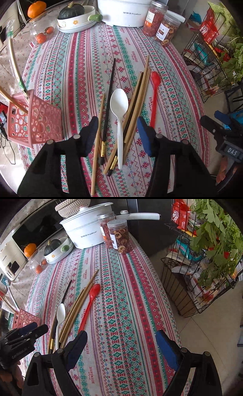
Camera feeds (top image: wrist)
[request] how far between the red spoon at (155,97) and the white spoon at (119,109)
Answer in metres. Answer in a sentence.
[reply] The actual distance between the red spoon at (155,97) and the white spoon at (119,109) is close to 0.086 meters.
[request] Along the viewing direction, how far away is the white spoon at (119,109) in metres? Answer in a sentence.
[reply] The camera is separated from the white spoon at (119,109) by 0.180 meters.
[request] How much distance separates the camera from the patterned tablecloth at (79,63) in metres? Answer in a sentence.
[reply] The estimated depth of the patterned tablecloth at (79,63) from the camera is 0.218 meters.
